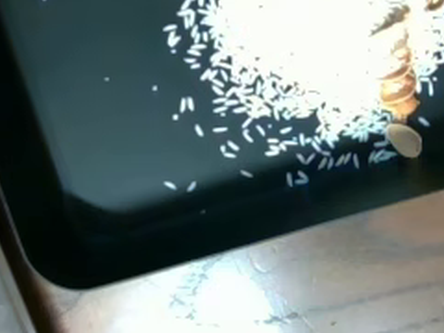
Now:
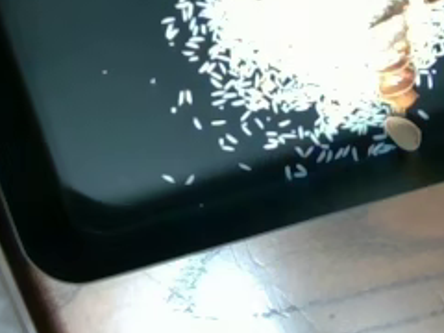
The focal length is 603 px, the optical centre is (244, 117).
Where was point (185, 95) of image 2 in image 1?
[187, 102]
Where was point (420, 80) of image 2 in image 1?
[421, 87]
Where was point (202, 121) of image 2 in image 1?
[204, 128]
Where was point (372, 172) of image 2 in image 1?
[373, 179]
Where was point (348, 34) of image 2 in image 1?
[349, 41]
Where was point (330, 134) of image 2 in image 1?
[331, 141]
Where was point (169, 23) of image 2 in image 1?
[171, 30]
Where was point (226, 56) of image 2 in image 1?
[228, 63]
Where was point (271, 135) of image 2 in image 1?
[272, 142]
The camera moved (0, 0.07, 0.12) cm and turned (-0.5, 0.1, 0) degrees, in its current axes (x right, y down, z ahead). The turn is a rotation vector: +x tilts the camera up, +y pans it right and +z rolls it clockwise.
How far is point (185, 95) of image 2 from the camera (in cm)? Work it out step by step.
Same point in image 1: (187, 102)
Lens distortion: small
With the camera's turn undone = (187, 102) rotated by (0.5, -0.1, 0) degrees = (186, 97)
Disparity in y = 97 - 95 = 2 px, too small to triangulate
Estimated depth ≈ 29.1 cm
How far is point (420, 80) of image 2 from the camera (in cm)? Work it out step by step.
Same point in image 1: (421, 87)
Lens distortion: small
With the camera's turn undone = (421, 87) rotated by (0.5, -0.1, 0) degrees = (420, 82)
Disparity in y = 82 - 80 = 2 px, too small to triangulate
Estimated depth ≈ 28.5 cm
